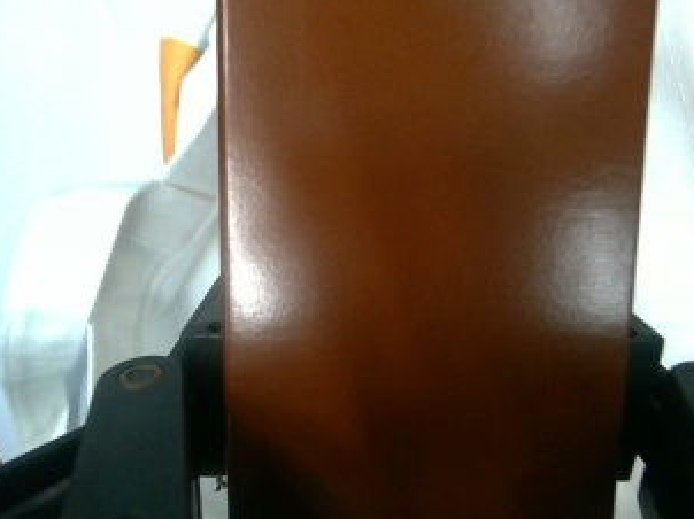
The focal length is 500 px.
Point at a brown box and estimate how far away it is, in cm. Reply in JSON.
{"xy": [435, 256], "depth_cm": 6.9}
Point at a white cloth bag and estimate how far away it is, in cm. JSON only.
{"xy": [90, 290], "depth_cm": 14.8}
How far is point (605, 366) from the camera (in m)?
0.070
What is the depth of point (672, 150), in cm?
19.8
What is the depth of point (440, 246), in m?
0.068
